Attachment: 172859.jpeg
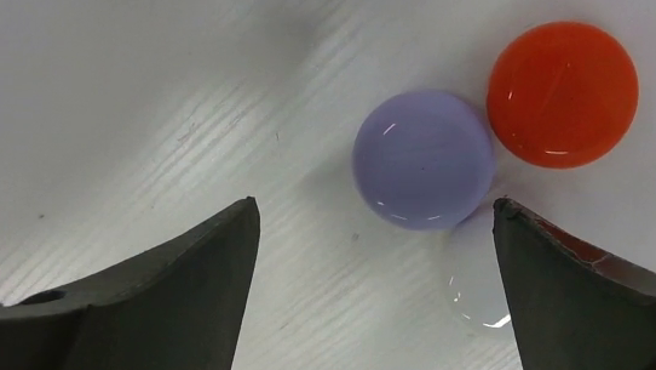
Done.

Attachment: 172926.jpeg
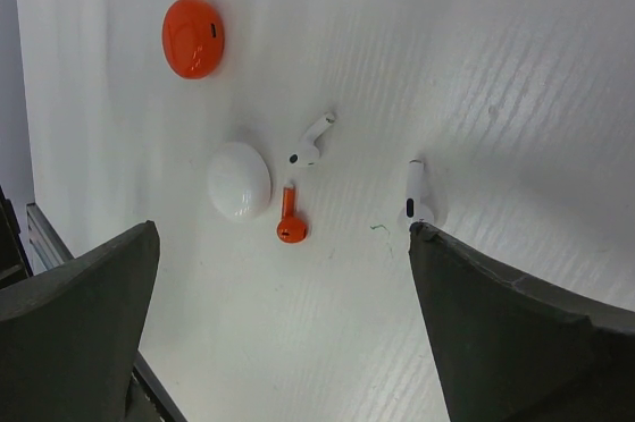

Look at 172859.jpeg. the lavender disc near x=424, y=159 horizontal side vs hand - Right
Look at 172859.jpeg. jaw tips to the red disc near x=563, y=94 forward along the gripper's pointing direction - 27 mm
